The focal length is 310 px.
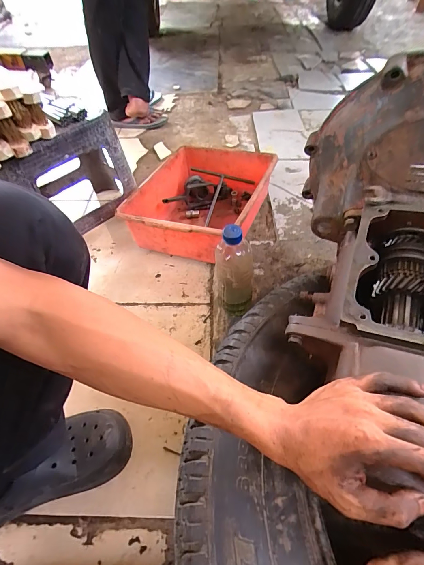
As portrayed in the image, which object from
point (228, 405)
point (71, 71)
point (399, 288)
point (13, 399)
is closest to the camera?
point (228, 405)

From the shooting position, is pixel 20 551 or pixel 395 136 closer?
pixel 395 136

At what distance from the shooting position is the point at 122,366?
259 millimetres

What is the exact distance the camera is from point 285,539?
308 mm

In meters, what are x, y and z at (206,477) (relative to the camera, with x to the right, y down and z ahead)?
(-0.005, 0.208, 0.330)

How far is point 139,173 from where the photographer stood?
44.32 inches

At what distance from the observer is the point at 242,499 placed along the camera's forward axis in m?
0.316

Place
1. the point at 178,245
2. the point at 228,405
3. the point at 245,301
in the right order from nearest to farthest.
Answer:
the point at 228,405
the point at 245,301
the point at 178,245

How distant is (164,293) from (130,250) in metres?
0.188

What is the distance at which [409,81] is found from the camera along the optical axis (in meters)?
0.414

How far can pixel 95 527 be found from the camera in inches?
18.66

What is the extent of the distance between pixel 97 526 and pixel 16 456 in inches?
6.89

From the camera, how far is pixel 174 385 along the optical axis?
268mm

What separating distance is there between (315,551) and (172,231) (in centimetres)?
58.4

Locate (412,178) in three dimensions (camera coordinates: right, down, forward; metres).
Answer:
(0.270, -0.140, 0.417)

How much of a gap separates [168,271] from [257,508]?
22.20 inches

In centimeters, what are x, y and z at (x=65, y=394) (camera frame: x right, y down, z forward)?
(-20.3, 15.5, 42.8)

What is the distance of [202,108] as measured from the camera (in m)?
1.392

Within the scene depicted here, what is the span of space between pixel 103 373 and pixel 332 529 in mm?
437

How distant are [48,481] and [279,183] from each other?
919 mm

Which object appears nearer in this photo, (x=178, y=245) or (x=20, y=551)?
(x=20, y=551)

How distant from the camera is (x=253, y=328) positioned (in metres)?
0.454
